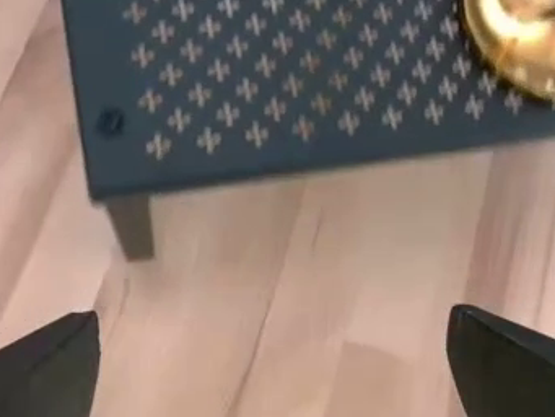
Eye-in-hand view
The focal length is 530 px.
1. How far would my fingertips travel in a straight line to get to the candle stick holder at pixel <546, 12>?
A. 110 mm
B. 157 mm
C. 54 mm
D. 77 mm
B.
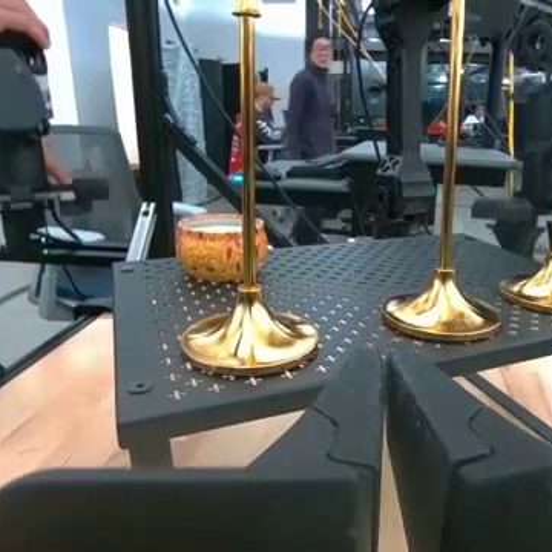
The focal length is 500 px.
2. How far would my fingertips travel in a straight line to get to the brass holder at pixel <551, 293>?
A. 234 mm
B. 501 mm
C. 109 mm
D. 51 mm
A.
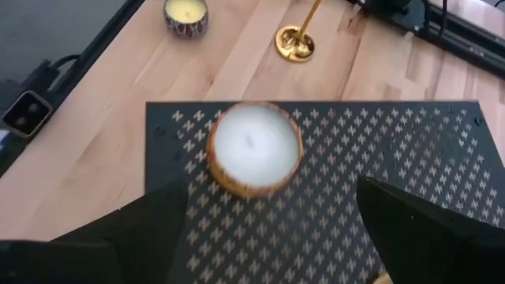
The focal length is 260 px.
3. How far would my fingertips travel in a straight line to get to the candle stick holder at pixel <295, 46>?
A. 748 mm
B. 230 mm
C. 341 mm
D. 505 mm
C.
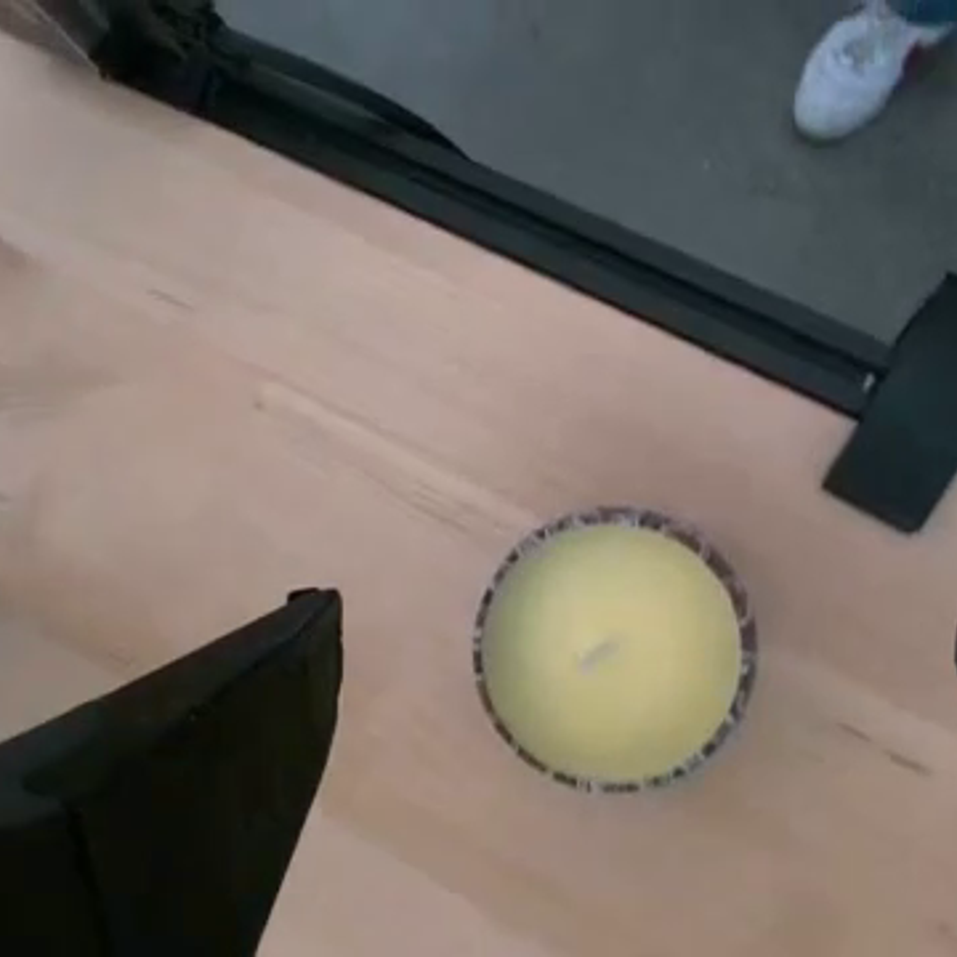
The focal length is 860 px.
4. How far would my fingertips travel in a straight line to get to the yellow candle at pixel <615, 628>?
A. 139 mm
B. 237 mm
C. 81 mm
C.
